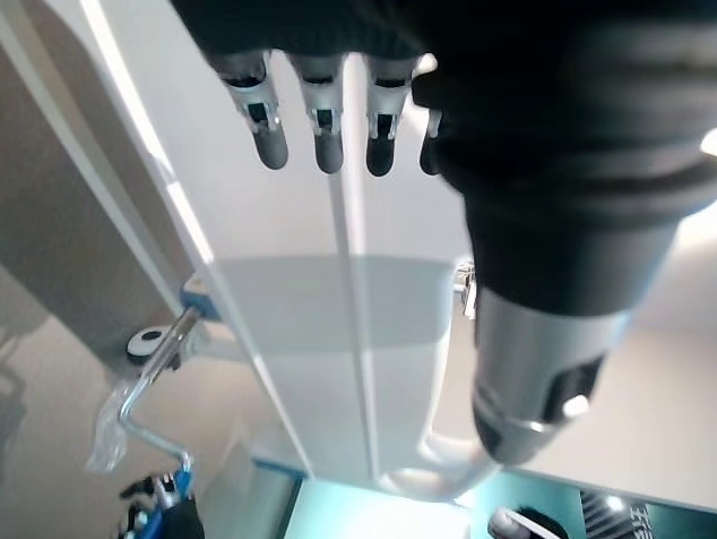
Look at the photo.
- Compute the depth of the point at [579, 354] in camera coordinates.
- 7.0 cm
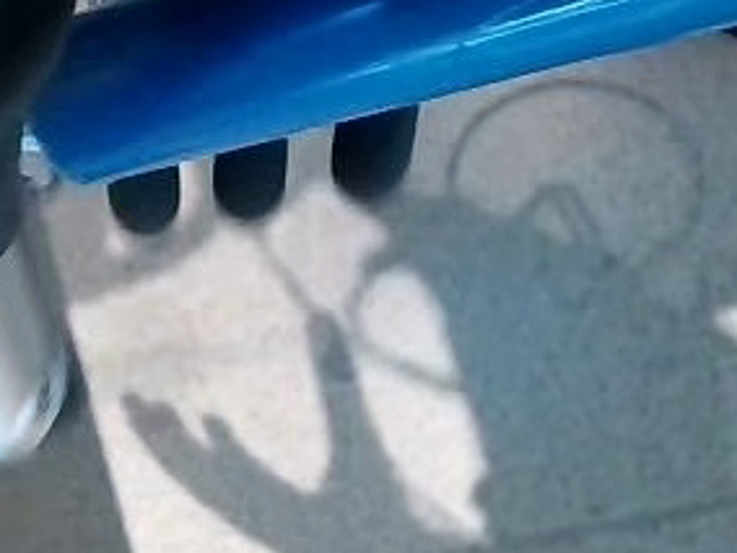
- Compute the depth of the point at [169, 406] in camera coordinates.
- 44.9 cm
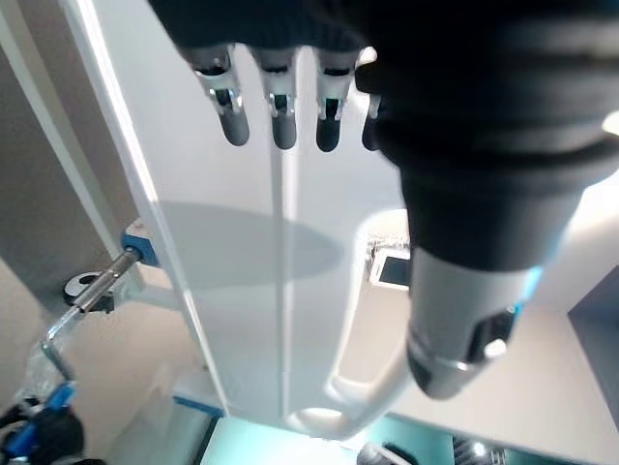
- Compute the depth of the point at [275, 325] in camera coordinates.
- 36.5 cm
